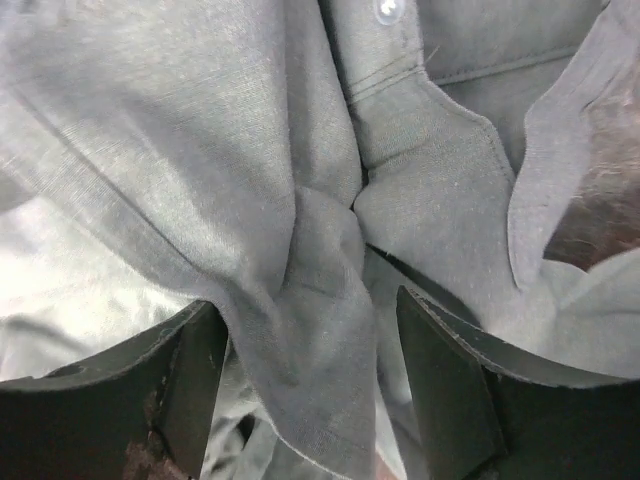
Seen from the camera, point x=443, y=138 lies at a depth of 6 in.
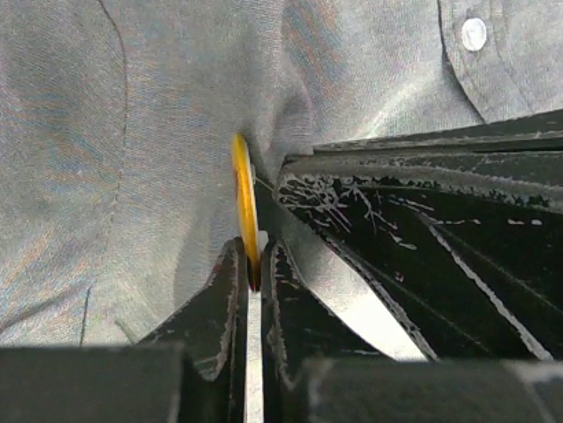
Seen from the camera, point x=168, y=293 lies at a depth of 7 in.
